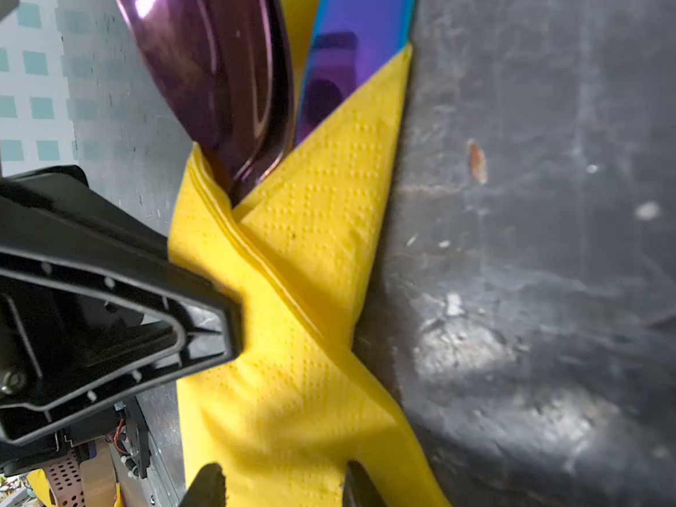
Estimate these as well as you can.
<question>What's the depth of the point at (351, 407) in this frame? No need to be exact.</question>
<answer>9 centimetres.</answer>
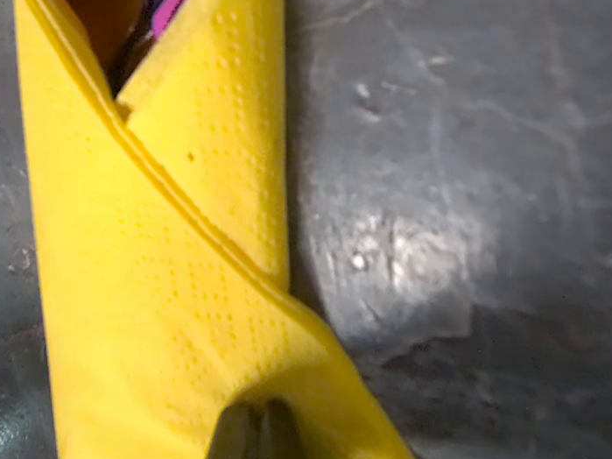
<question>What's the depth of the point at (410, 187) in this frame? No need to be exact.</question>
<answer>7 centimetres.</answer>
